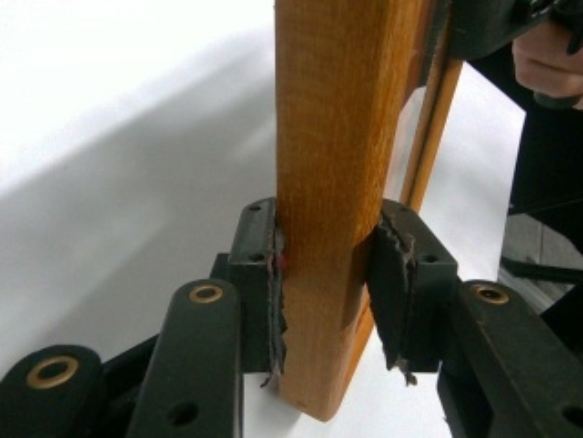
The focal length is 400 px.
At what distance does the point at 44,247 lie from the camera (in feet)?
0.511

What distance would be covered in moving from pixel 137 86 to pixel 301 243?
0.176 meters

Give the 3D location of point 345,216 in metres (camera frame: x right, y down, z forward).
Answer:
(0.012, -0.001, 0.086)

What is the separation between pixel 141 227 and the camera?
0.179m

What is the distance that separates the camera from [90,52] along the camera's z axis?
0.725 feet

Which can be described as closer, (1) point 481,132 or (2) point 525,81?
(2) point 525,81

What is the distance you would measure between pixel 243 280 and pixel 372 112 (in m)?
0.040

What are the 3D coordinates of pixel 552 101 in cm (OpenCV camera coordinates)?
(14.8, -6.7, 22.4)

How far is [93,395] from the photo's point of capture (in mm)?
55

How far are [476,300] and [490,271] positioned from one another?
0.233 meters

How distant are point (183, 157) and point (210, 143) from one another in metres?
0.021

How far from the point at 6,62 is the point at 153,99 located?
0.231 ft

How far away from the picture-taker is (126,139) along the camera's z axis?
0.201 m

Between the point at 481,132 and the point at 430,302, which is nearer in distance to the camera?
the point at 430,302

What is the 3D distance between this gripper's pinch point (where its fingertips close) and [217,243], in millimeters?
90

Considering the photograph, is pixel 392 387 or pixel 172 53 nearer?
pixel 392 387

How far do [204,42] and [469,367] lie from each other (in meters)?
0.265

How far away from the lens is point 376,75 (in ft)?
0.230

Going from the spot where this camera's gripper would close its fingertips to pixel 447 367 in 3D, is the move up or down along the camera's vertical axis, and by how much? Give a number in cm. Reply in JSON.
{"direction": "down", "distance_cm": 2.1}

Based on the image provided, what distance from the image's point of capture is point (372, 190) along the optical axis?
3.35 inches

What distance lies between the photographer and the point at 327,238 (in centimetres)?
9.1

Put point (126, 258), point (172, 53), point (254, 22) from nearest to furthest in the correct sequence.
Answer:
point (126, 258)
point (172, 53)
point (254, 22)

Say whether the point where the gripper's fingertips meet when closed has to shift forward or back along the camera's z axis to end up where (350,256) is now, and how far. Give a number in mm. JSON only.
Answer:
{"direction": "back", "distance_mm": 23}

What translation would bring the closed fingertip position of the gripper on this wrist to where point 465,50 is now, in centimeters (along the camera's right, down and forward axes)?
(5.3, -6.7, 2.6)

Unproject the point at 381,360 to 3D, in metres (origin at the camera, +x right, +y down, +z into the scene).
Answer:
(0.045, 0.071, 0.198)

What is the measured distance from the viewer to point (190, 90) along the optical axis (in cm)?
24.0

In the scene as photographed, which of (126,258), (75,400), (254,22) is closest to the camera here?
(75,400)
